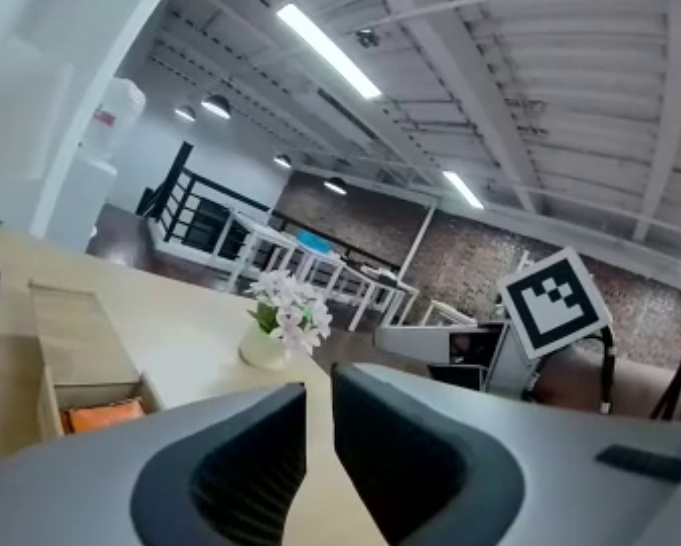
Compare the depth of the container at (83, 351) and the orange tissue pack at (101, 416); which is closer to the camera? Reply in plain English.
The orange tissue pack is the nearer one.
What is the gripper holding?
Nothing.
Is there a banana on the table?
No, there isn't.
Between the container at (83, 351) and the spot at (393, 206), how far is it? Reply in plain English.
Best guess: 453 centimetres.
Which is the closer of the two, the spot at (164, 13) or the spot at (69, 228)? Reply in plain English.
The spot at (69, 228), it seems.
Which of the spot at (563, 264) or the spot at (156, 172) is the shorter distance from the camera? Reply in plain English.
The spot at (563, 264) sits closer.
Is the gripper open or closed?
The gripper is nearly closed, with a small gap between its fingers.
